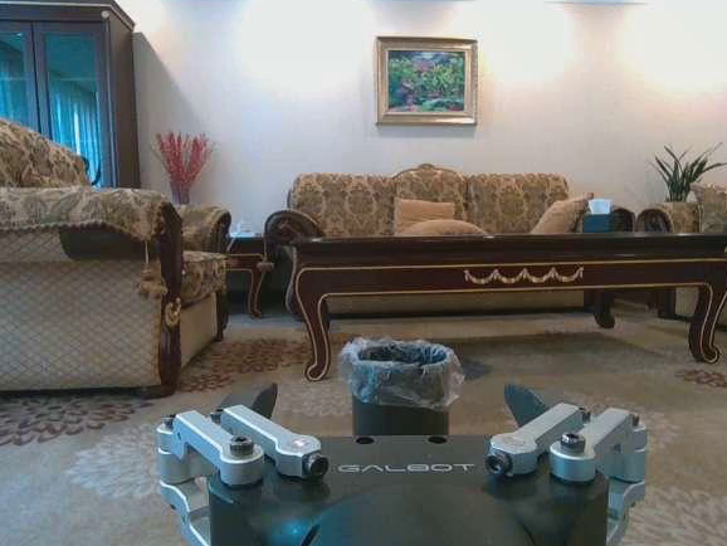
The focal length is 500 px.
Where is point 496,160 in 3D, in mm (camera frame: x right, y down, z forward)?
(1052, -893, 3936)

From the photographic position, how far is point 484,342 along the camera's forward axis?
91.87 inches

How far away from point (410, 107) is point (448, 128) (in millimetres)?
339

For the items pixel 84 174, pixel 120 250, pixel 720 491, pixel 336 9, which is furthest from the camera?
pixel 336 9

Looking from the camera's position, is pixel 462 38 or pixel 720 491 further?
pixel 462 38

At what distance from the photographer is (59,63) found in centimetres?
328.1

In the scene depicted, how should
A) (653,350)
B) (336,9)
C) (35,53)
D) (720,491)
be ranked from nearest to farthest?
(720,491)
(653,350)
(35,53)
(336,9)

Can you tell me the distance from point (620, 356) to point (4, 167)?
8.019 feet

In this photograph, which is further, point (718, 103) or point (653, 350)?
point (718, 103)

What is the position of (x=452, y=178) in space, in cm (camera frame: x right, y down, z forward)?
(65.6, -70.3, 368.0)

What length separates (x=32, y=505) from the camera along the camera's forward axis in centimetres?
97.0

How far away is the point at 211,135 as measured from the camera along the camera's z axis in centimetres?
375.1

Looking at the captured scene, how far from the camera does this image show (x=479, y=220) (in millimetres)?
3608

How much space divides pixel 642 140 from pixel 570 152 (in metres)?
0.61

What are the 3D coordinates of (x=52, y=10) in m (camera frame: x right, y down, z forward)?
(-2.008, -1.693, 3.192)

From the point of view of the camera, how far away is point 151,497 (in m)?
0.98

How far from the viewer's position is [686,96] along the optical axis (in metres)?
4.01

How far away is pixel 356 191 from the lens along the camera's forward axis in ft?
11.73

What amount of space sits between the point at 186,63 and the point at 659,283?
345.8 cm

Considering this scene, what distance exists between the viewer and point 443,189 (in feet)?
11.93

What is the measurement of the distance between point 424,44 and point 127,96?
2226 mm

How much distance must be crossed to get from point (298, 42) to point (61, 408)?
314.6 cm
